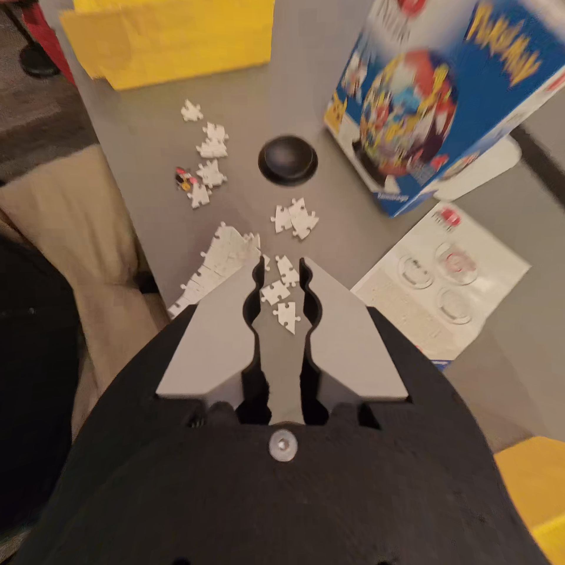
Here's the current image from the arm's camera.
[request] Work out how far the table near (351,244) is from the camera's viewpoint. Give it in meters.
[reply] 0.336
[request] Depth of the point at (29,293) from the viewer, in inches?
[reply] 10.2
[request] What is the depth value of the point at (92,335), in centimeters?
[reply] 30.2
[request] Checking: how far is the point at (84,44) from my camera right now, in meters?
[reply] 0.321
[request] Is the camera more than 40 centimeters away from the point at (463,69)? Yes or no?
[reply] no
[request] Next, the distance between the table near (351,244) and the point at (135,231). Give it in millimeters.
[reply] 307
